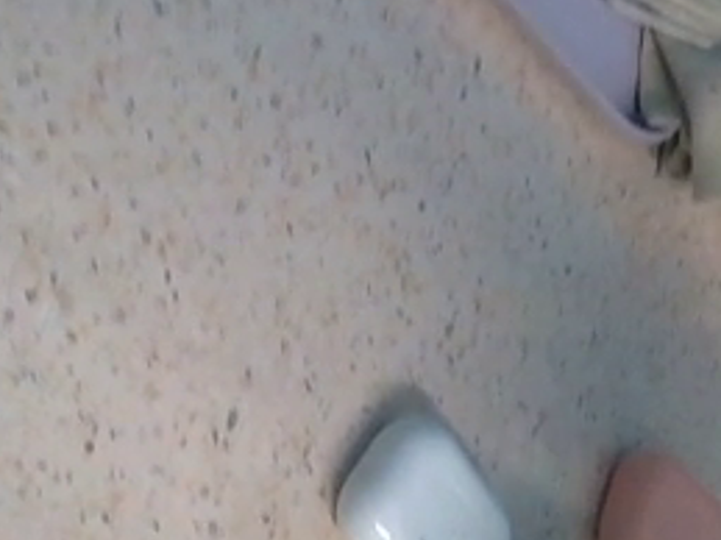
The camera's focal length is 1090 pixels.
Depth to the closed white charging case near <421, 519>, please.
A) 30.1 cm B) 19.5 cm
A
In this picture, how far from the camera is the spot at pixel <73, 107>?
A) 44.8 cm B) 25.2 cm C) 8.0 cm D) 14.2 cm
B
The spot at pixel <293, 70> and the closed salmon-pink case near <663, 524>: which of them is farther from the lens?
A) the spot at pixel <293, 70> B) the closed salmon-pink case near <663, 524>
B
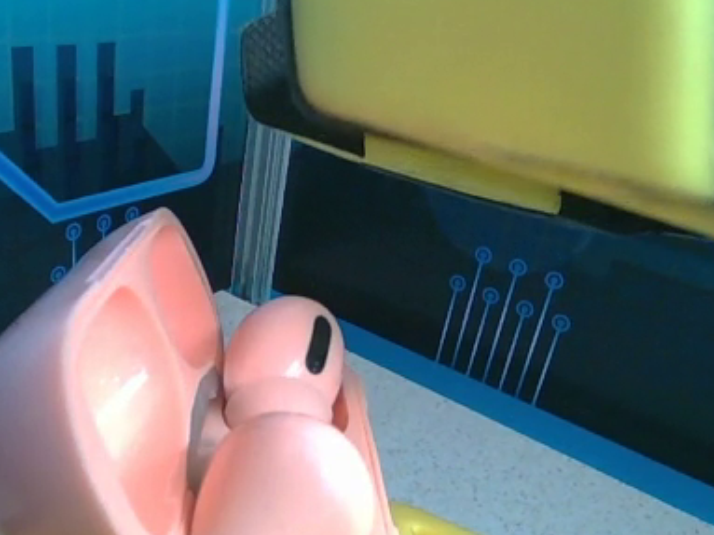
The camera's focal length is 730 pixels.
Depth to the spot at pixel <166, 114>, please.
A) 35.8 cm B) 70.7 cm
B
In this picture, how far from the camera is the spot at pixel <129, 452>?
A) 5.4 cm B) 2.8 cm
A
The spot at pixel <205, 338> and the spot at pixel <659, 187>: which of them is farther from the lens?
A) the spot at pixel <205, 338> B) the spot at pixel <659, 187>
A
